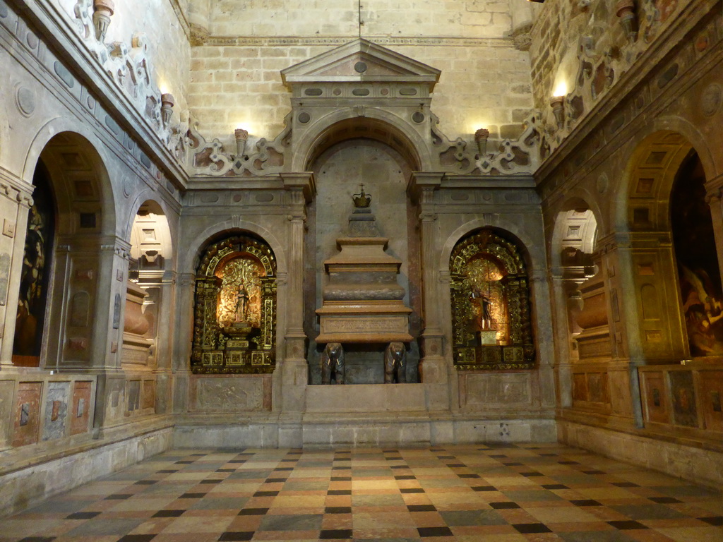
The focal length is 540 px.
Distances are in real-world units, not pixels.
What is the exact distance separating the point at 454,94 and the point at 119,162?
21.9 feet

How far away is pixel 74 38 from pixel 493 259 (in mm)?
7421

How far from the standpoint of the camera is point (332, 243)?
10.6m

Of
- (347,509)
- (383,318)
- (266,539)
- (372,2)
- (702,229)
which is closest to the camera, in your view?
(266,539)

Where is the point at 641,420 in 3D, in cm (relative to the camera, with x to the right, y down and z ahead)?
(338, 181, 654)

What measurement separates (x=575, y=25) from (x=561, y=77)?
2.82 feet

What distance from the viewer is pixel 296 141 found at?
31.7 ft

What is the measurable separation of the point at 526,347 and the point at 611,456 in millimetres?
2809

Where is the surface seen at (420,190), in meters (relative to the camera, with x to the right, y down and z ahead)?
(1.06, -1.44, 9.71)

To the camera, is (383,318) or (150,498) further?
(383,318)

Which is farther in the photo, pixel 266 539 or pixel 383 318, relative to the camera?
pixel 383 318

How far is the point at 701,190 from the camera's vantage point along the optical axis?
21.9ft

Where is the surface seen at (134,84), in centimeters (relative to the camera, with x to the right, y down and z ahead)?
(-311, -255, 740)

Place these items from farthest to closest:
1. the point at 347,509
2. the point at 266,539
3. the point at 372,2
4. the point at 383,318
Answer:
1. the point at 372,2
2. the point at 383,318
3. the point at 347,509
4. the point at 266,539

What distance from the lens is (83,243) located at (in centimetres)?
681

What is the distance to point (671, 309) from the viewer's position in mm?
6867

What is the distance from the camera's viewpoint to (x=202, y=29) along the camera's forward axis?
10.7 metres

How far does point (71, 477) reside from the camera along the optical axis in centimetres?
559

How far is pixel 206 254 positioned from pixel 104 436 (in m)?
4.09

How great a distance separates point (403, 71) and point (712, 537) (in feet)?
27.6

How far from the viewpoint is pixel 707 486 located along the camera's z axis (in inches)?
205

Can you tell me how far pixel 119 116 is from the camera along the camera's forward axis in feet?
22.2

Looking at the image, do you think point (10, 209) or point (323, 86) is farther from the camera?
point (323, 86)
